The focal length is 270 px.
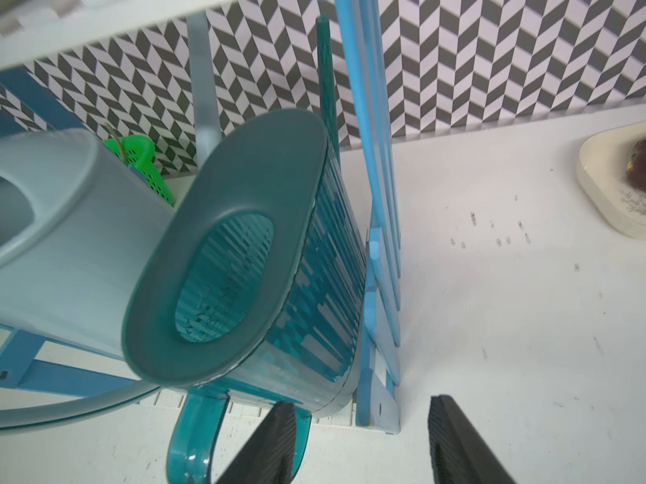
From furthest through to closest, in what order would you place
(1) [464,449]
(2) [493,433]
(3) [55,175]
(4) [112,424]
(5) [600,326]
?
(4) [112,424] → (5) [600,326] → (2) [493,433] → (3) [55,175] → (1) [464,449]

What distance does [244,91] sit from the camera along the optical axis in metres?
0.434

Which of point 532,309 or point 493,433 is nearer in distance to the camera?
point 493,433

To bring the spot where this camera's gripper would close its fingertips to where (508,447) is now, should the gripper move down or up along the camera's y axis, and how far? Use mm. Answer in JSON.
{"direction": "down", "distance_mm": 107}

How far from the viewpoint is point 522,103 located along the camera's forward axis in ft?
1.319

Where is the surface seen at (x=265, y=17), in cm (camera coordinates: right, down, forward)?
(-7.2, -26.8, 35.7)

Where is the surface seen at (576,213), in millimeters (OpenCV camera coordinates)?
(300, -31, 309)

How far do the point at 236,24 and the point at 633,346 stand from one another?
0.544 metres

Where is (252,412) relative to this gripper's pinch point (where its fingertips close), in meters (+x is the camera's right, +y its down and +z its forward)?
(-0.076, 0.111, 0.183)

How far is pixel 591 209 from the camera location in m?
0.308

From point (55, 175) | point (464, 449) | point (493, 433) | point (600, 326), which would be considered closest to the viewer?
point (464, 449)

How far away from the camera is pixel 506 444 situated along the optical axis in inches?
8.52

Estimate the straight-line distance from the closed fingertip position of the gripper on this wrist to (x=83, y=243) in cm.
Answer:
13.3

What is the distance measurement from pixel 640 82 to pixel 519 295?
0.357 meters

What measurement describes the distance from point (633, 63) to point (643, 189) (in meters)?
0.184

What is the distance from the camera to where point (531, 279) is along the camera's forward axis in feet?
0.928

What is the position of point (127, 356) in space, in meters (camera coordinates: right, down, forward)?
(-0.078, 0.043, 0.111)

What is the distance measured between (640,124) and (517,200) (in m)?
0.187

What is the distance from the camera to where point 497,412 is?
23.0 centimetres

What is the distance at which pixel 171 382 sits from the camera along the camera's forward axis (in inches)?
4.11

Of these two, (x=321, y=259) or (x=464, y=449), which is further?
(x=321, y=259)

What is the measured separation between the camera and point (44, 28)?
96mm

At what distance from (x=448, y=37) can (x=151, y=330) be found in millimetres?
441

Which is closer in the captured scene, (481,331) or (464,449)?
(464,449)

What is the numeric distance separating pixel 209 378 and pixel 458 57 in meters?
0.453

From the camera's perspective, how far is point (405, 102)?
42.6 centimetres

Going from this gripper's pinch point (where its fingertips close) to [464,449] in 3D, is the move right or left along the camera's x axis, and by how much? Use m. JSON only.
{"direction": "right", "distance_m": 0.029}
